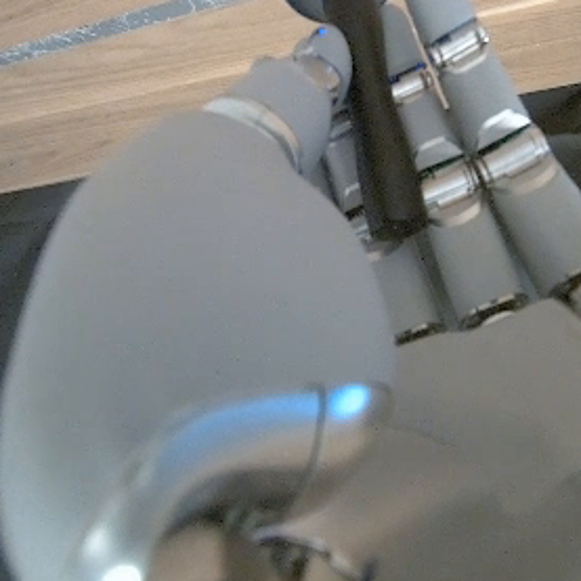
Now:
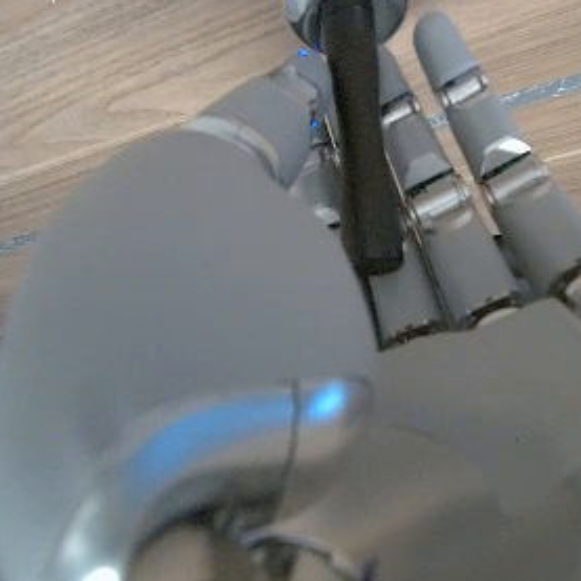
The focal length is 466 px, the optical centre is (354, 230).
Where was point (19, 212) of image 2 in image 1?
out of view
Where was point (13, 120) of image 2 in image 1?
out of view
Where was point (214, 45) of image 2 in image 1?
out of view
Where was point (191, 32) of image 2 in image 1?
out of view
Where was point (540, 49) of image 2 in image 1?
out of view
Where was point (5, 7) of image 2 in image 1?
out of view
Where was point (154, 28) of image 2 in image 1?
out of view
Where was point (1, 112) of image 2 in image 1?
out of view
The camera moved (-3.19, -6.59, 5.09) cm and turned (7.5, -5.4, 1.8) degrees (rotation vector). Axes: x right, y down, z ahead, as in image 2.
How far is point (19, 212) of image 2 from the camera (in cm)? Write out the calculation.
In image 1: out of view, so can't triangulate
Depth: about 35.2 cm
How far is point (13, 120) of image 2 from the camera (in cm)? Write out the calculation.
In image 1: out of view, so can't triangulate
Depth: about 25.4 cm
